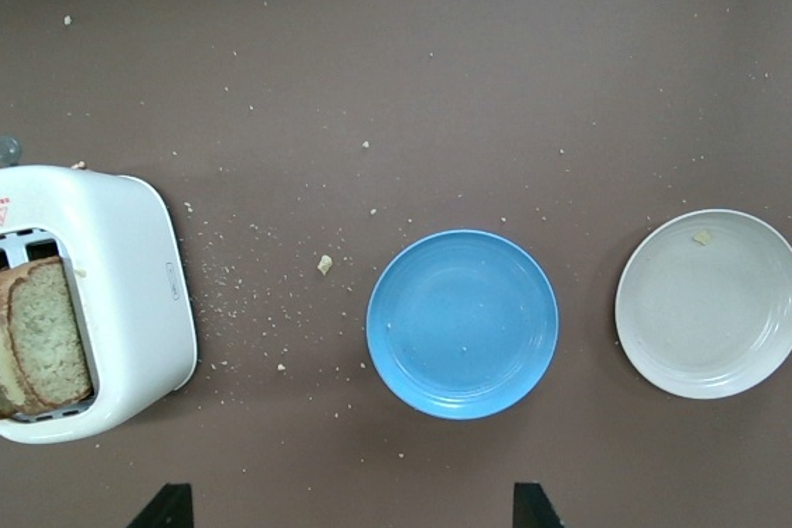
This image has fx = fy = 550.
**Question:** If this photo were placed immediately to the right of another photo, would the white toaster be closer to the join than to this photo's outer edge?
**Answer:** yes

**Question:** Splitting the photo down the middle, which half would be safe to throw away if the white toaster is needed, right or left?
**Answer:** right

